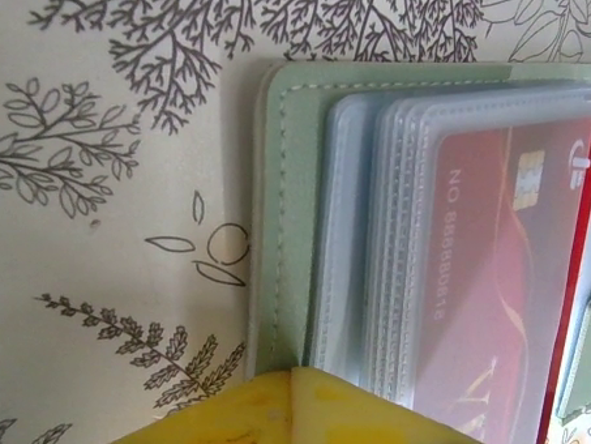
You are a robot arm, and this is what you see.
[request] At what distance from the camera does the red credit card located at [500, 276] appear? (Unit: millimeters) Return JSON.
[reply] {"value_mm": 102}
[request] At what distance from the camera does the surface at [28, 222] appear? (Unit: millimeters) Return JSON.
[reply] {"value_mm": 65}
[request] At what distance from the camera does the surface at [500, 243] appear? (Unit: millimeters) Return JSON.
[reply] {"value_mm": 99}
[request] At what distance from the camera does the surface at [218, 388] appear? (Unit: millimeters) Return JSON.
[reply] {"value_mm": 89}
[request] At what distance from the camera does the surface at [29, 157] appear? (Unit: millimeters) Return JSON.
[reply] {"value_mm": 63}
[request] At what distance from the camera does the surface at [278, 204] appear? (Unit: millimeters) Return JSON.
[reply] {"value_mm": 82}
